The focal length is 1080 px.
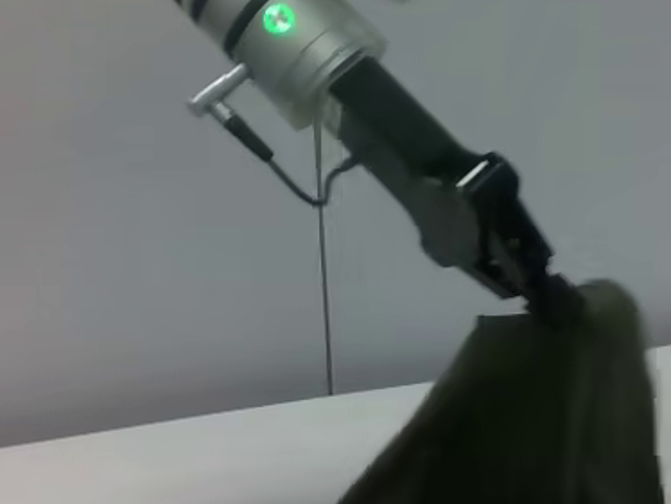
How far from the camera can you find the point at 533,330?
54.0 centimetres

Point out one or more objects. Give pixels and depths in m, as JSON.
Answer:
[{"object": "fabric", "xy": [549, 447], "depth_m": 0.540}, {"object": "pale wall", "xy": [67, 304], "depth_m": 0.825}]

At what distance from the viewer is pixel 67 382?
833mm

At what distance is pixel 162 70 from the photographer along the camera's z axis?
828mm

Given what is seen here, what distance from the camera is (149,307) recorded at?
847 millimetres

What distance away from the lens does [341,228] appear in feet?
2.918

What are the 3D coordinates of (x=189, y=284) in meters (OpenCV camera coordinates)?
(-0.114, 0.025, 0.856)

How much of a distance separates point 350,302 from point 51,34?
1.031 ft

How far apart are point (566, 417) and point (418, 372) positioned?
389mm

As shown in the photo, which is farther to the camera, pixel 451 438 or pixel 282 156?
pixel 282 156

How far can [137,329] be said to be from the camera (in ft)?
2.775

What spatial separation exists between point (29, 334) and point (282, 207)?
0.213m

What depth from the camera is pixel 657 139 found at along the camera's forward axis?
956 millimetres

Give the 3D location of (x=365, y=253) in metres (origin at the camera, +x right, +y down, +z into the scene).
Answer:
(0.024, 0.002, 0.898)

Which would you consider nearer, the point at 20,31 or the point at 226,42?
the point at 226,42

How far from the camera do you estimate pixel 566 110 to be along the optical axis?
0.928m

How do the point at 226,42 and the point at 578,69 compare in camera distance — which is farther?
the point at 578,69

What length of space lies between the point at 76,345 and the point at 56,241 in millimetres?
80
